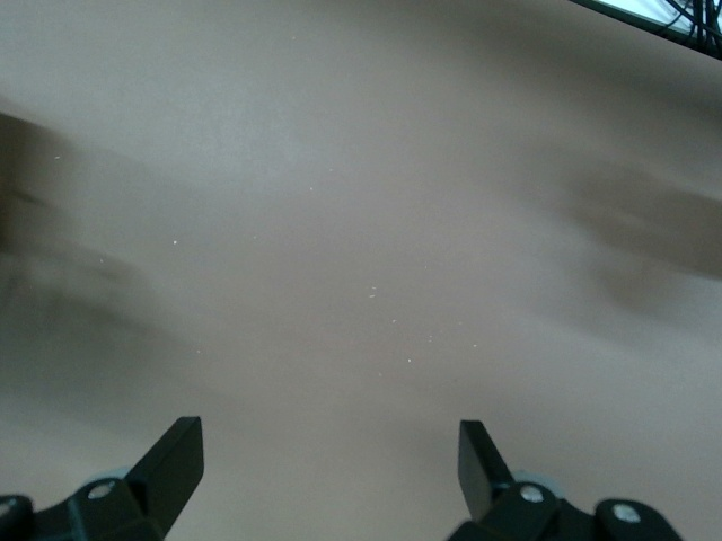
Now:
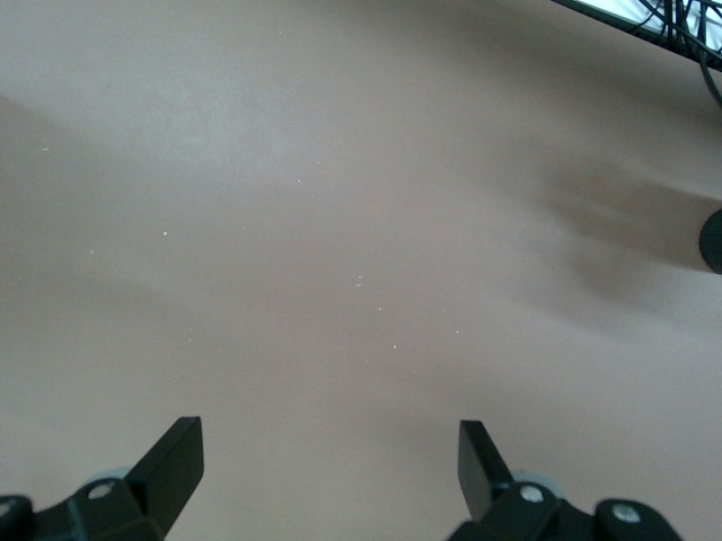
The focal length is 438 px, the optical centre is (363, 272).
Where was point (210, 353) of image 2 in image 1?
[219, 365]
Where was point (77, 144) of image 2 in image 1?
[88, 152]
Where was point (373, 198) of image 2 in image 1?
[388, 207]
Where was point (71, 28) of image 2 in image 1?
[85, 37]
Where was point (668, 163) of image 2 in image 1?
[698, 170]
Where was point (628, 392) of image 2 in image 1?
[658, 411]
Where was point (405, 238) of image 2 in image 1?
[421, 247]
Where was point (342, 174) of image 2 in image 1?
[356, 181]
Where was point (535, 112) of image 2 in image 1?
[556, 117]
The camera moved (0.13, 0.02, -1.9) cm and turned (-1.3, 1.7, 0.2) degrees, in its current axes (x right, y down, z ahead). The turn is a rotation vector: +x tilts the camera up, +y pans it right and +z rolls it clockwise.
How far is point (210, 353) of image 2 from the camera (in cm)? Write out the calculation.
Match in image 1: (219, 365)
Lens distortion: small
Corrected for the turn = (219, 365) rotated by (1.3, -1.7, -0.2) degrees = (205, 356)
Shift in x = 205 - 210 = -5 px, too small to triangulate
Depth by eye ≈ 59.2 cm
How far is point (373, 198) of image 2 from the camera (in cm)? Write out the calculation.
Match in image 1: (388, 207)
Lens distortion: small
Corrected for the turn = (388, 207) rotated by (1.3, -1.7, -0.2) degrees = (375, 197)
Shift in x = 375 - 373 = 2 px, too small to triangulate
Depth by eye ≈ 57.3 cm
